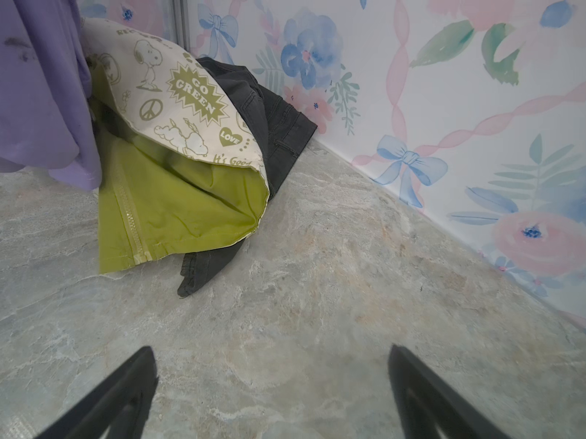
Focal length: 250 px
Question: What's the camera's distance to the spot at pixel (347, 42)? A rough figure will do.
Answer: roughly 0.49 meters

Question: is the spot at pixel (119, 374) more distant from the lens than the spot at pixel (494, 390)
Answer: no

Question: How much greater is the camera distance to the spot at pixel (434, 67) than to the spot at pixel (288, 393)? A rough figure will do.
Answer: roughly 0.12 meters

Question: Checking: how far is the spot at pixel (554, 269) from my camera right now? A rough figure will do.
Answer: roughly 0.52 meters

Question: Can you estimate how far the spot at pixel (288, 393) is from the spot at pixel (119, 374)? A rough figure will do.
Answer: roughly 0.30 meters

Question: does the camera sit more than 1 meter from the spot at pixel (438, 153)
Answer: no

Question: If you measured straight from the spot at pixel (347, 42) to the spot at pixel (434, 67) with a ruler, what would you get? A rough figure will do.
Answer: roughly 0.16 meters

